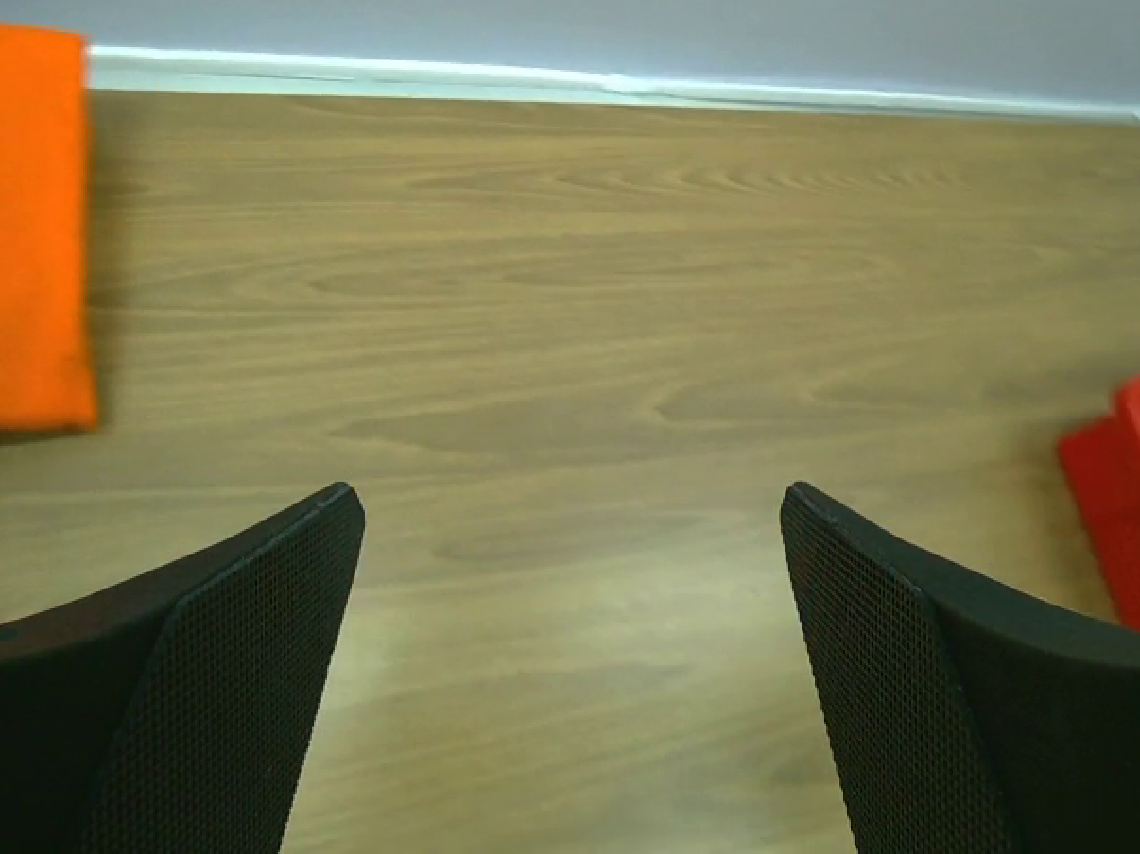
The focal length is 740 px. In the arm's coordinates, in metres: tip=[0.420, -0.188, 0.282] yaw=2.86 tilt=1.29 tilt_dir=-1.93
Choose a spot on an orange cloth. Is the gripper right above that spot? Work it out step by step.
Orange cloth: pixel (40, 382)
Spot straight below the gripper: (467, 638)
Offset right in the picture: about -0.213 m
Offset up in the picture: about 0.110 m
Picture right, in the arm's axes = (cos(yaw), sin(yaw)) = (cos(2.86), sin(2.86)) = (-0.961, 0.278)
Picture up, in the arm's axes = (-sin(yaw), cos(yaw)) = (-0.278, -0.961)
Move = offset right * picture right + offset up * picture up = -0.213 * (-0.961, 0.278) + 0.110 * (-0.278, -0.961) = (0.174, -0.165) m
Goal = tip + move = (0.420, -0.188) + (0.174, -0.165) = (0.594, -0.353) m
Distance to move = sqrt(0.174^2 + (-0.165)^2) = 0.240 m
Lined up (within 0.02 m)? 0.240 >= 0.02, so no
